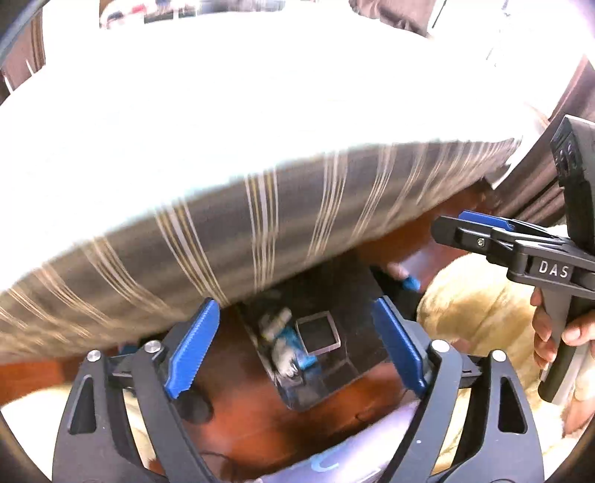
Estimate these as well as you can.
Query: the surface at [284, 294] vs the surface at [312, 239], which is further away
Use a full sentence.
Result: Comparing the surface at [284, 294] with the surface at [312, 239], the object at greater depth is the surface at [284, 294].
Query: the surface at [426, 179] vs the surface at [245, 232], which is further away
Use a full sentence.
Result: Comparing the surface at [426, 179] with the surface at [245, 232], the object at greater depth is the surface at [426, 179].
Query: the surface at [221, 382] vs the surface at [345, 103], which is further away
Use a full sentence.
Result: Comparing the surface at [221, 382] with the surface at [345, 103], the object at greater depth is the surface at [221, 382].
